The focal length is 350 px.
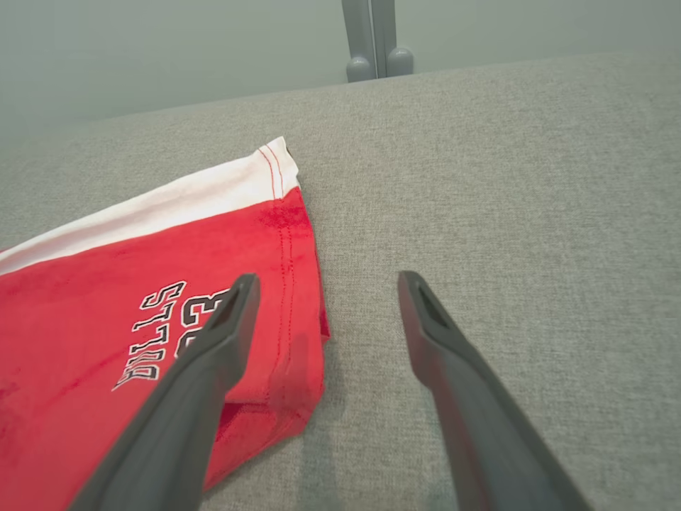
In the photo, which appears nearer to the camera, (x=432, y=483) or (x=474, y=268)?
(x=432, y=483)

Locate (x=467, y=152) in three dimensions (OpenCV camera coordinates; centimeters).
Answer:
(7.9, -6.4, 22.3)

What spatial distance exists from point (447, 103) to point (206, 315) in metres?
0.223

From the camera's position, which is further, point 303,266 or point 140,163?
point 140,163

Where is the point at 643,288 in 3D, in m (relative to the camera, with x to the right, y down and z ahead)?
(0.135, 0.015, 0.161)

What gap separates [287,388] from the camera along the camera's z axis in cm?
13.4

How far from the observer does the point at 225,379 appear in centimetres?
7.9

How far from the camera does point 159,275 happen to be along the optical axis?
190 millimetres

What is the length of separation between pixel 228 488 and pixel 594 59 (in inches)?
14.45

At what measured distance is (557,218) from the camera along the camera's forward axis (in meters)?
0.187

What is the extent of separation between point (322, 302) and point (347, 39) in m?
0.512

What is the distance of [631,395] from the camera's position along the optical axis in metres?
0.140

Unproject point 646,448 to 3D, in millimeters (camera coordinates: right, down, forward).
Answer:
(112, 71, 131)

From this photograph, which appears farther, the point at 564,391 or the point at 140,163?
the point at 140,163

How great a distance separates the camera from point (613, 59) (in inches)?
10.51

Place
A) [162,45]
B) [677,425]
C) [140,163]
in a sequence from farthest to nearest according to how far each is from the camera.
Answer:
[162,45] > [140,163] > [677,425]

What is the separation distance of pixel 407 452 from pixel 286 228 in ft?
0.400

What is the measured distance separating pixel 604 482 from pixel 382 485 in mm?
79

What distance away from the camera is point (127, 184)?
26.5 cm

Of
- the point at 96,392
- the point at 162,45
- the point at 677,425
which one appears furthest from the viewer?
the point at 162,45

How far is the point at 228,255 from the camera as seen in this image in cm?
19.0

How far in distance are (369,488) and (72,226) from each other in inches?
8.44

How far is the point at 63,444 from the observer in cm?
14.9
